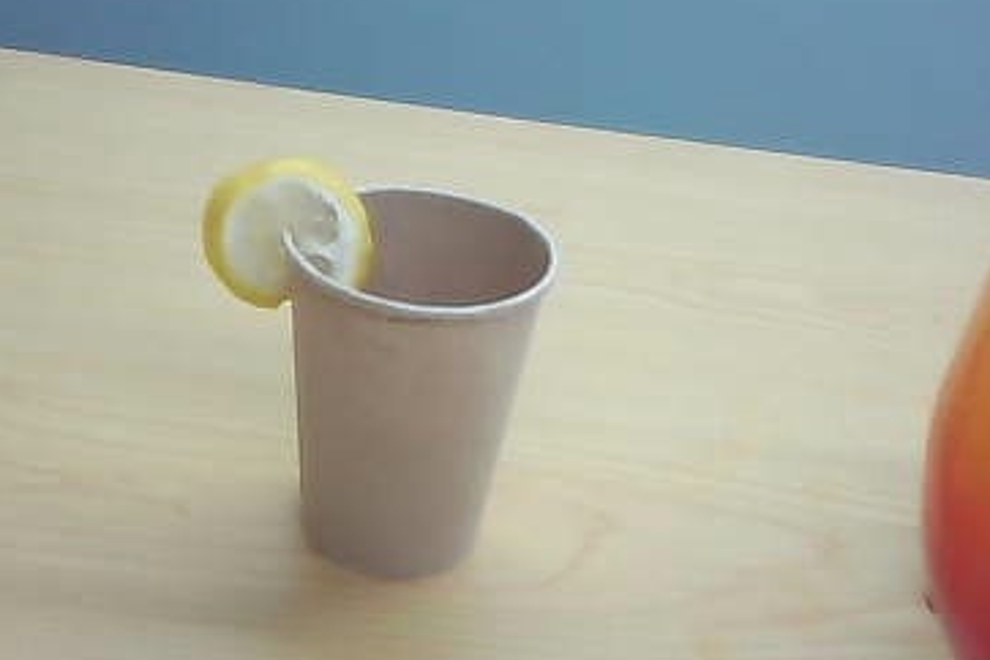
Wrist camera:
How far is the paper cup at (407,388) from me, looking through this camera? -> Its depth is about 12.3 in.
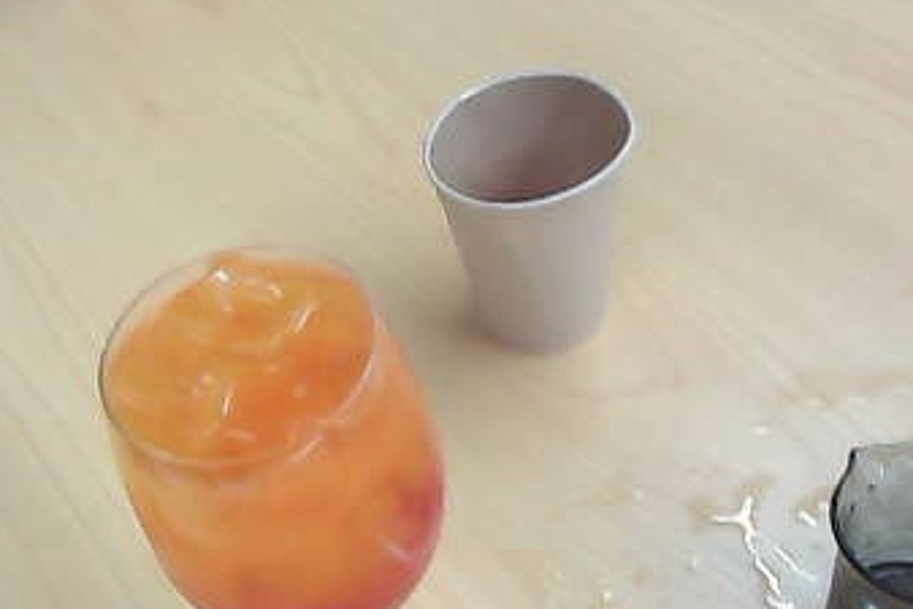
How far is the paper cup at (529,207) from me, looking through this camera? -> Its depth is about 17.0 in.
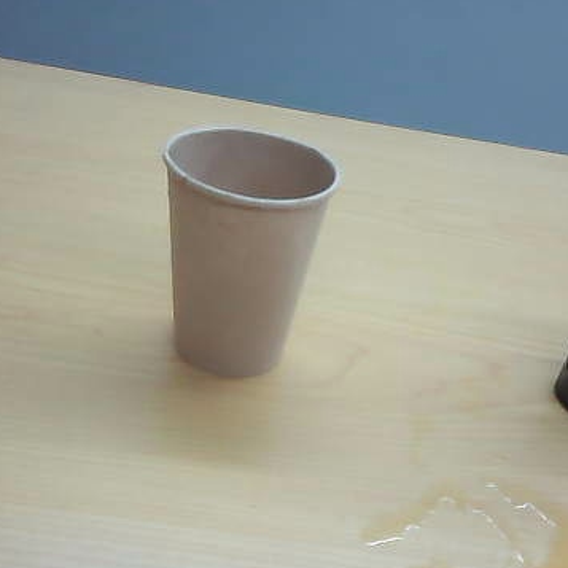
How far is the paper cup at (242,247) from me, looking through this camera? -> Its depth is about 11.3 in.
